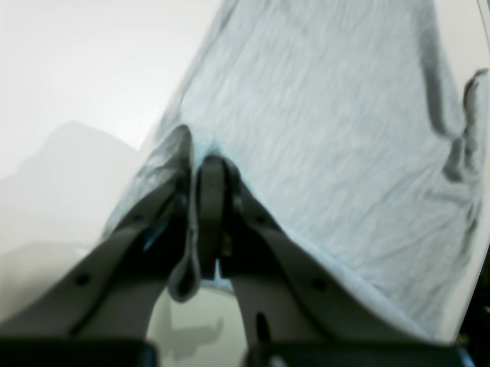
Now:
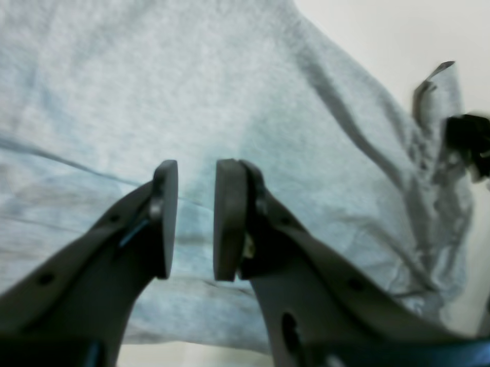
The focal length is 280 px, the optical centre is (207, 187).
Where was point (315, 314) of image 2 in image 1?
on the gripper
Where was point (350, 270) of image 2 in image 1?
on the gripper
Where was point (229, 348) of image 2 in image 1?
out of view
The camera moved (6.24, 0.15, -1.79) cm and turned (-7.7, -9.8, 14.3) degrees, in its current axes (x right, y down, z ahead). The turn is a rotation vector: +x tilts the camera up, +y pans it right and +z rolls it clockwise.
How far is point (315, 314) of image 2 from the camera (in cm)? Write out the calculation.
In image 1: it moves with the camera, so can't triangulate
Depth: about 6.5 cm
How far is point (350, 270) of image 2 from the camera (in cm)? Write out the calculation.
In image 1: it moves with the camera, so can't triangulate
Depth: about 6.7 cm
